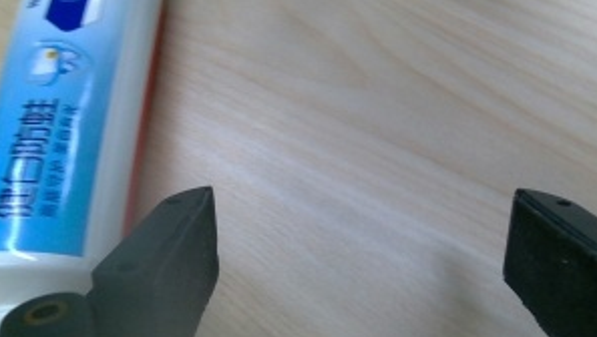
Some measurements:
### If I'm looking through this camera, how far away is the point at x=246, y=61?
The camera is 15.7 centimetres from the point at x=246, y=61.

### Would the point at x=218, y=177 be farther from the viewpoint than the point at x=141, y=261? (Y/N)
Y

### From this vantage point, how far off is the point at x=191, y=81?
The depth is 15.5 centimetres.

### Which is farther away in this picture, the point at x=1, y=213 or the point at x=477, y=93?
The point at x=477, y=93 is further.

### How far away does the point at x=41, y=161 sit from the point where this was shot?
Roughly 10.7 centimetres.

### Any idea how far the point at x=246, y=61 is from the point at x=41, y=161?
Around 7.5 centimetres.

### Between the point at x=141, y=261 and the point at x=477, y=93, how far is it?
About 12.2 centimetres apart.

